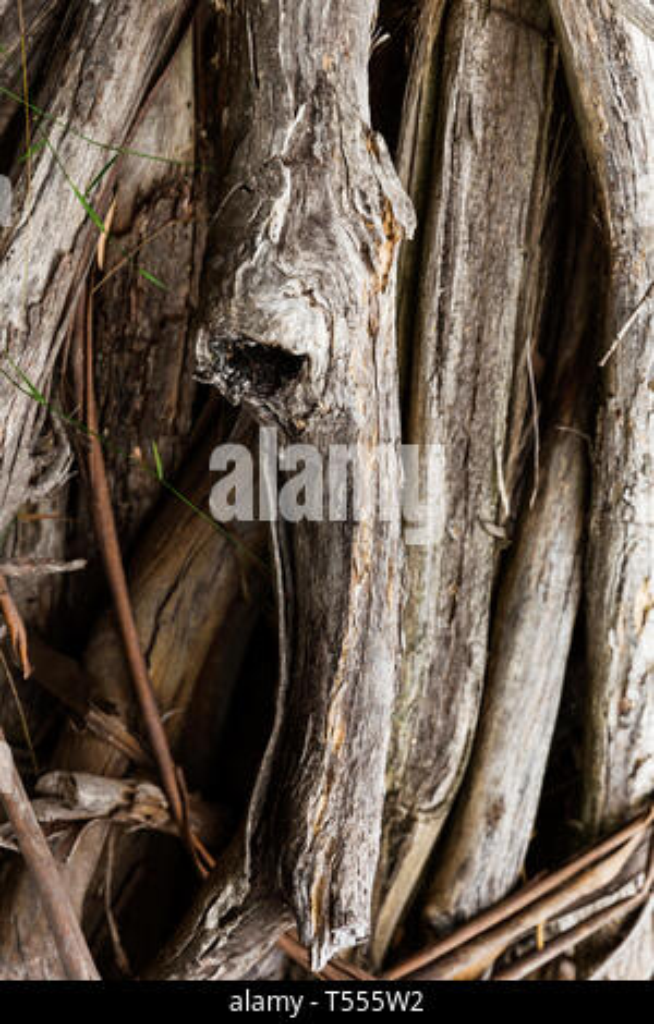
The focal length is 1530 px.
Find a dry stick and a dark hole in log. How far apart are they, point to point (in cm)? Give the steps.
Dry stick: at (118, 580), depth: about 102.0 cm
Dark hole in log: at (253, 367), depth: about 87.8 cm
Difference in the image plane: about 16.1 cm
Depth difference = 102.0 - 87.8 = 14.2 cm
Total distance = sqrt(difference in the image plane^2 + depth difference^2) = sqrt(16.1^2 + 14.2^2) = 21.5 cm
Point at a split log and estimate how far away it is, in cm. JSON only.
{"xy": [530, 598], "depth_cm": 104.4}
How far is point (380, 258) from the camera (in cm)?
88.5
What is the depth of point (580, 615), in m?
1.068
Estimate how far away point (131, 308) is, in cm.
103.2
